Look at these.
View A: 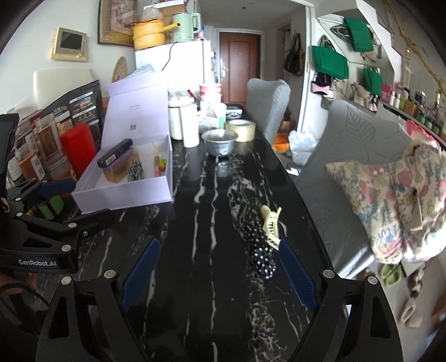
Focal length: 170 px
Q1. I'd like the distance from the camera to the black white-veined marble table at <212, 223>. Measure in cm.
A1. 28.6 cm from the camera.

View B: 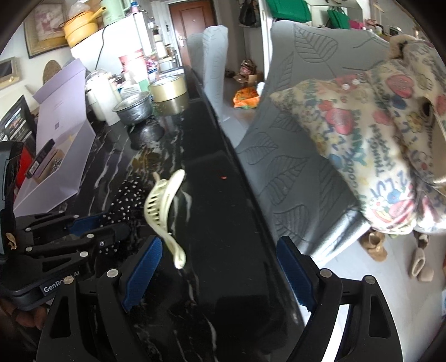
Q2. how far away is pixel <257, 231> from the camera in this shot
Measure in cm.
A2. Looks like 14.9 cm.

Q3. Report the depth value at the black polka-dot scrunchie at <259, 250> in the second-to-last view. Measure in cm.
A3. I'd say 21.3 cm.

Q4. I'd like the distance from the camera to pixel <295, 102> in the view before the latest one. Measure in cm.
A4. I'd say 187.1 cm.

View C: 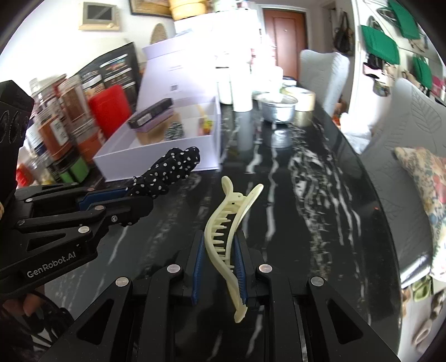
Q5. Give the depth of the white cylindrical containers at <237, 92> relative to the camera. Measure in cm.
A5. It's 38.1 cm away.

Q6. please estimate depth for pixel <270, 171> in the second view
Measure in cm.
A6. 36.1 cm or so.

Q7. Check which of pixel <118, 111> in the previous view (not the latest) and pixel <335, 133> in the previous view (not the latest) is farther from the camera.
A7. Pixel <118, 111> in the previous view (not the latest) is more distant.

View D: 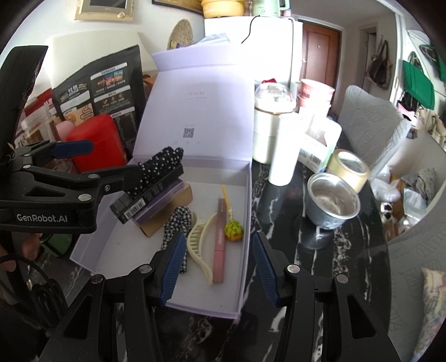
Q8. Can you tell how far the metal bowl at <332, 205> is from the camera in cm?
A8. 26.2 cm or so.

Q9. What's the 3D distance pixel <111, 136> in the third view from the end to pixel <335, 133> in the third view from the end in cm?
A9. It's about 41.4 cm.

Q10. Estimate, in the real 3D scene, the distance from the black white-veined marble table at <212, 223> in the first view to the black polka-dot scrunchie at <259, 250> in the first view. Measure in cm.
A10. roughly 10.1 cm

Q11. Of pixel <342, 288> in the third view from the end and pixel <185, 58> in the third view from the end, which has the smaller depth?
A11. Pixel <342, 288> in the third view from the end is closer.

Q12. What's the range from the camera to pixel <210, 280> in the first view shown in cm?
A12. About 20.7 cm from the camera.

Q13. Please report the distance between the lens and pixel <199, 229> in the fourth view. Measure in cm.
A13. Looks like 22.8 cm.

